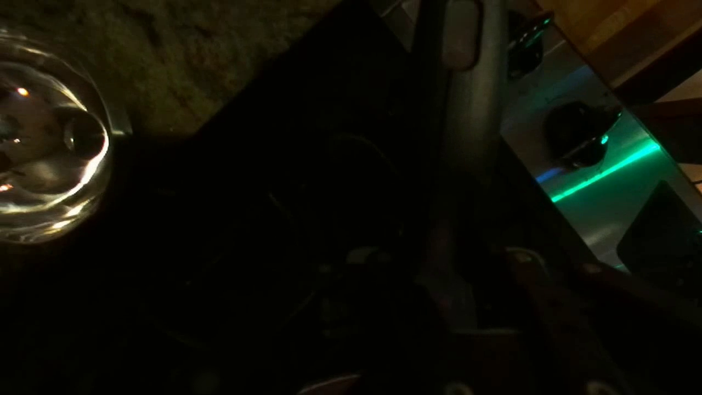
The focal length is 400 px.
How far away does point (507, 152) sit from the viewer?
27.1 cm

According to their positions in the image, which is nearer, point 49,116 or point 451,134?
point 451,134

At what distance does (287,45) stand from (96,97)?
0.414 ft

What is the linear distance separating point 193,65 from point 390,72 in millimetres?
130

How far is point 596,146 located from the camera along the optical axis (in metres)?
0.27

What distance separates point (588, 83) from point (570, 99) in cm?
1.9

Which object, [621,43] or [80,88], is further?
[621,43]

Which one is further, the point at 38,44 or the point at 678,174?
the point at 678,174

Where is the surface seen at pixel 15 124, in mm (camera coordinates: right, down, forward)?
(-200, -44, 238)

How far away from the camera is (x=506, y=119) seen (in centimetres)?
27.4

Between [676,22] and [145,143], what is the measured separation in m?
1.34

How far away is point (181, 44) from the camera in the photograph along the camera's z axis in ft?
0.87

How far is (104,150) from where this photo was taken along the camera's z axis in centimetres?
25.6

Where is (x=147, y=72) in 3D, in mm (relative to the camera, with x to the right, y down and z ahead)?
(-137, -84, 267)

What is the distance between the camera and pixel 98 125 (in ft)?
0.84

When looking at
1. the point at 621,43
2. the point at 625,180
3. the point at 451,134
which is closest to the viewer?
the point at 451,134

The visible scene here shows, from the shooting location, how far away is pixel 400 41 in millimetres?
259

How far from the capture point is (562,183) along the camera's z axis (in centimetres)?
27.6

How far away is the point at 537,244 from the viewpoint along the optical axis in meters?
0.27

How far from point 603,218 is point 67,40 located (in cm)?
37.9

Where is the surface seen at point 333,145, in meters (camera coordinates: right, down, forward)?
(-0.013, -0.034, 0.255)

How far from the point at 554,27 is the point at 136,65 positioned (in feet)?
0.94

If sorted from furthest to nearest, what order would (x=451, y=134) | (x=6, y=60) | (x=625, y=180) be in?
1. (x=625, y=180)
2. (x=6, y=60)
3. (x=451, y=134)
